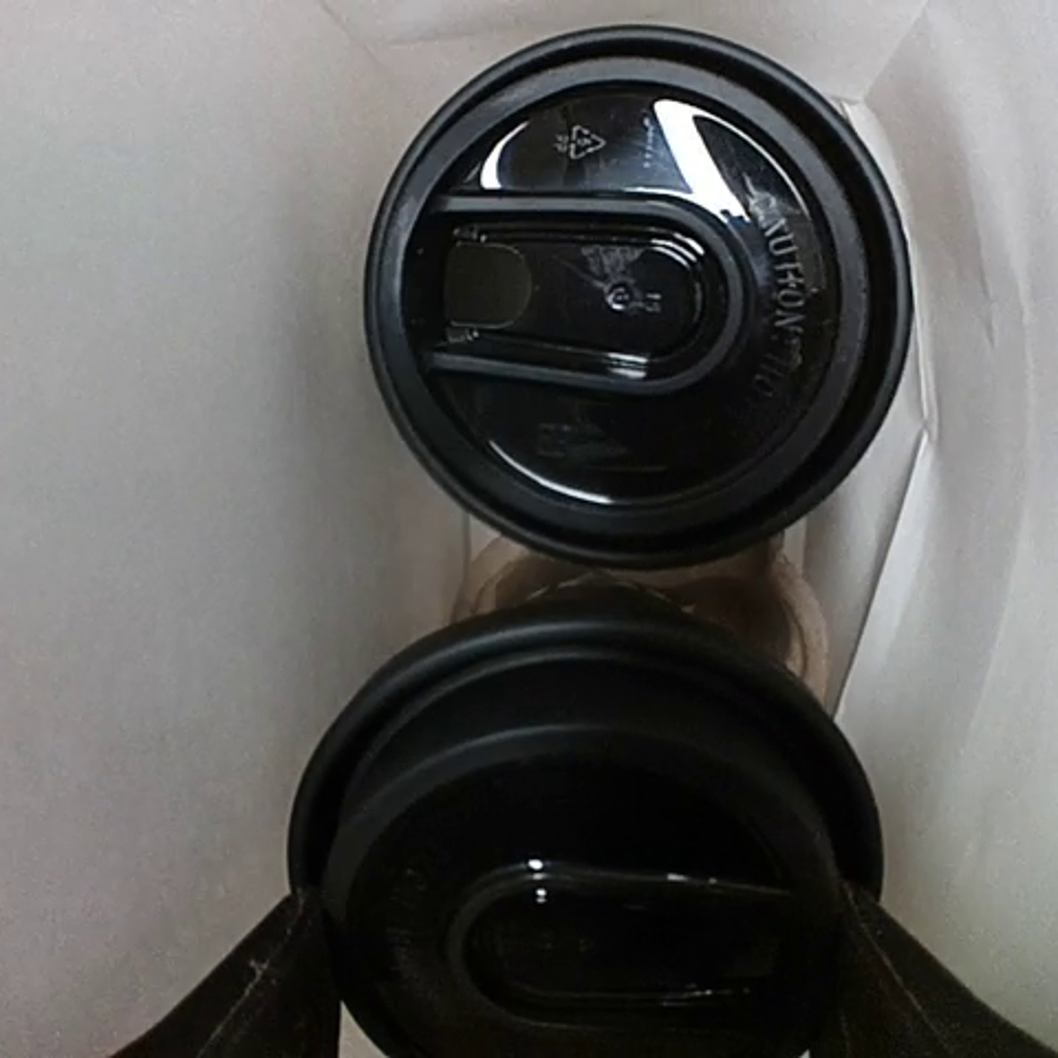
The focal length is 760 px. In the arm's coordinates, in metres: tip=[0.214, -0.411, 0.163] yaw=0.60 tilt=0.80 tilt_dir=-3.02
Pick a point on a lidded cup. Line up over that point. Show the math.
Lidded cup: at (587, 847)
Where the gripper would land: (575, 932)
Gap right in the picture ≈ 0.005 m
Gap up in the picture ≈ 0.017 m
Picture right, in the arm's axes = (cos(yaw), sin(yaw)) = (cos(0.60), sin(0.60)) = (0.825, 0.565)
Picture up, in the arm's axes = (-sin(yaw), cos(yaw)) = (-0.565, 0.825)
Move = gap right × picture right + gap up × picture up = 0.005 × (0.825, 0.565) + 0.017 × (-0.565, 0.825) = (-0.005, 0.017) m
Target = tip + move = (0.214, -0.411) + (-0.005, 0.017) = (0.209, -0.394) m
Distance to move = √((-0.005)² + 0.017²) = 0.018 m
Lined up before moving (within 0.02 m)? 0.018 < 0.02, so yes
